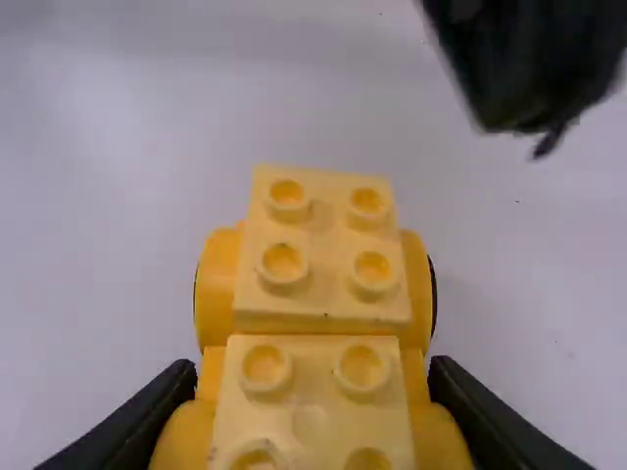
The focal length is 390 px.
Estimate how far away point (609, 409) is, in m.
0.105
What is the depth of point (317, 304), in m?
0.069
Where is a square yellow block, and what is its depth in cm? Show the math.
Pixel: (308, 401)
Endpoints: (218, 402), (407, 402)
Size in the image = 407 - 218 = 189 px
True size ≈ 3.1 cm
Distance from the camera = focal length × true size / size in the image = 390 × 3.1 / 189 = 6.4 cm
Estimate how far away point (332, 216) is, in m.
0.080
